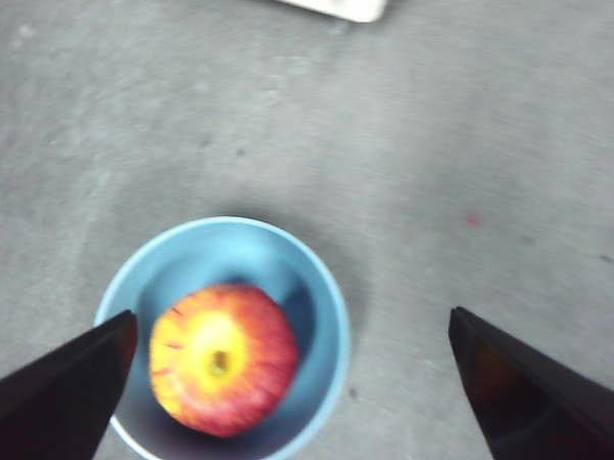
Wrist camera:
1. What's the forward offset of the apple at pixel (222, 346) from the fingertips along the tool axis (cm)? Answer in a sentence.
Looking down the gripper's axis, the fingertips are behind the apple at pixel (222, 346) by 7.2 cm.
2. How much lateral travel brings the tool tip in line with the bowl at pixel (198, 254) (cm)? Answer in a sentence.
The TCP must translate sideways to align with the bowl at pixel (198, 254), by 5.5 cm to the left.
3. i need the depth for the bowl at pixel (198, 254)
I need it in cm. Answer in a sentence.
The distance from the camera to the bowl at pixel (198, 254) comes out to 26.2 cm.
4. I need to point straight at the apple at pixel (222, 346). How much left/right, how much up/down (cm)? Answer in a sentence.
Lining the jaws up with the apple at pixel (222, 346) requires a translation of 3.4 cm to the left and 6.2 cm down.
